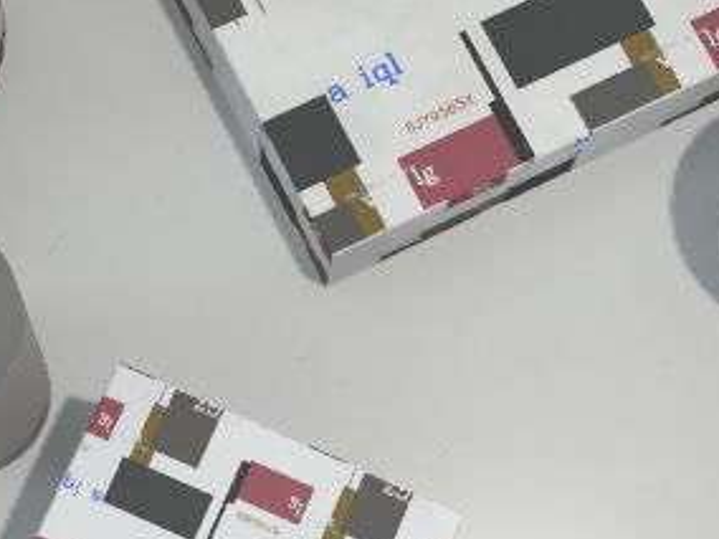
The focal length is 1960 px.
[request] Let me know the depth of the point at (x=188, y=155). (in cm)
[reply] 72.3 cm.
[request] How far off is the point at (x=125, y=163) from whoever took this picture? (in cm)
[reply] 72.1 cm.
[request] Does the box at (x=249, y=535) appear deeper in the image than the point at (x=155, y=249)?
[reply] No.
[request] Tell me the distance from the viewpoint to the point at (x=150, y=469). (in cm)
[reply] 61.6 cm.
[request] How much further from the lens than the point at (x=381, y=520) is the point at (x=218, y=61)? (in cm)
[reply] 9.3 cm.
